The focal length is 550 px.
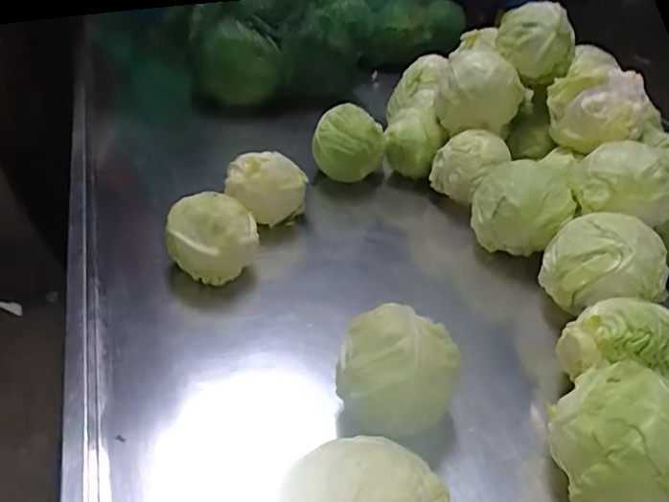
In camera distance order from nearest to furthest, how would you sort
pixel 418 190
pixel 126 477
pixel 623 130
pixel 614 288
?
pixel 126 477 < pixel 614 288 < pixel 623 130 < pixel 418 190

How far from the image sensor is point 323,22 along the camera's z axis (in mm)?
1103

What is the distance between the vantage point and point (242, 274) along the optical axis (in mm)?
653

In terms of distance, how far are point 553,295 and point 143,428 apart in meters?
0.47

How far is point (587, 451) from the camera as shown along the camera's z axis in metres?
0.43

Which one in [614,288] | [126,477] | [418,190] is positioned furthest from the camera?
[418,190]

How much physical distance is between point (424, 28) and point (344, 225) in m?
0.63

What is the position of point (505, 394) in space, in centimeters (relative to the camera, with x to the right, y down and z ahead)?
(17.6, 14.7, 56.3)

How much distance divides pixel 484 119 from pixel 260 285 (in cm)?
40.7

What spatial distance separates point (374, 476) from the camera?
13.65 inches

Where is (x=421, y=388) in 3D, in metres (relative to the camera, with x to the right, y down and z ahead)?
(0.073, 0.116, 0.462)

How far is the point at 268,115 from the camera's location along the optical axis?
0.99 metres

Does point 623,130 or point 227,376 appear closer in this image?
point 227,376

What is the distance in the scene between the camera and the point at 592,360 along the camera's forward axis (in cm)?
52.4

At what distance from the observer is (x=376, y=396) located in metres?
0.46

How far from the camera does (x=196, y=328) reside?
0.62 meters

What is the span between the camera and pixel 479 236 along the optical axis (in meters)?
0.72

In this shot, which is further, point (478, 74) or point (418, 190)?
point (418, 190)

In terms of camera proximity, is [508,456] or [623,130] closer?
[508,456]

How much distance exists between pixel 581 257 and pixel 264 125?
59.7 centimetres

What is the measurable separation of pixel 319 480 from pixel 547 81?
2.279ft

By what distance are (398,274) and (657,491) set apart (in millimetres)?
355

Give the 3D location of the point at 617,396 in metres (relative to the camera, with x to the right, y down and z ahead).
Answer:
(0.220, 0.113, 0.426)
